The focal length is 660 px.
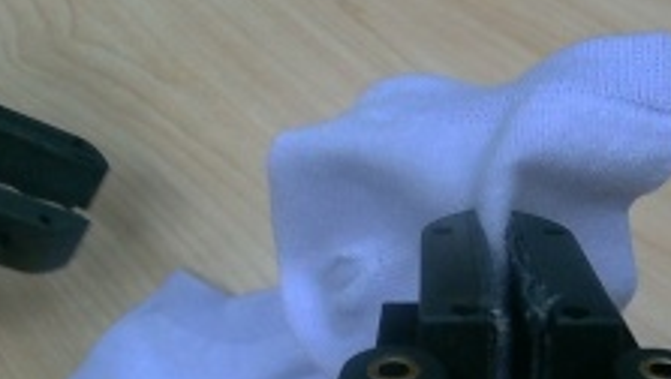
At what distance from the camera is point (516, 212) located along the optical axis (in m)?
0.111

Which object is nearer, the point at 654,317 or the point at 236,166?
the point at 654,317

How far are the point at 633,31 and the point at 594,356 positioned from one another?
0.888 feet

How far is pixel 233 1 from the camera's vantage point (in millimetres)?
340

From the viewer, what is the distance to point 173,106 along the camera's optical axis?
300mm

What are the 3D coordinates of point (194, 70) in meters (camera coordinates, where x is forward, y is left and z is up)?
(0.313, 0.062, 0.053)

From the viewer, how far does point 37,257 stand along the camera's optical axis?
20.2 centimetres

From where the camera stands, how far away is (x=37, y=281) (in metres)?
0.253

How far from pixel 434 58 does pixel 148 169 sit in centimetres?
13.3

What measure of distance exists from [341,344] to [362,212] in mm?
33

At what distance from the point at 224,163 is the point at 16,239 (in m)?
0.094

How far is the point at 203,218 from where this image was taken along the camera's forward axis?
262 millimetres

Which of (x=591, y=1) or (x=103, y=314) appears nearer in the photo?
(x=103, y=314)

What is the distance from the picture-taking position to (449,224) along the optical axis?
0.104m

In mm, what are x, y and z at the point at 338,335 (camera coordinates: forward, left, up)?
(159, -1, -36)

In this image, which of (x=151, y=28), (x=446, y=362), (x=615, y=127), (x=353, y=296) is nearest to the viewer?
(x=446, y=362)

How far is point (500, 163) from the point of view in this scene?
0.118 meters

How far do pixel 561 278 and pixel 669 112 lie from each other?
4.3 centimetres

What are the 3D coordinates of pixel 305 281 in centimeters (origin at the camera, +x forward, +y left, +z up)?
(16.4, 0.7, -2.3)

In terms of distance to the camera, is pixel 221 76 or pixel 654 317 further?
pixel 221 76

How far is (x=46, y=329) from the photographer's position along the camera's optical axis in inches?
9.47

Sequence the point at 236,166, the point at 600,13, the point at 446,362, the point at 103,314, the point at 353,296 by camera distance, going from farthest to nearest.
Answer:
the point at 600,13
the point at 236,166
the point at 103,314
the point at 353,296
the point at 446,362

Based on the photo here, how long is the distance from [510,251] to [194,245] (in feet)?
0.583
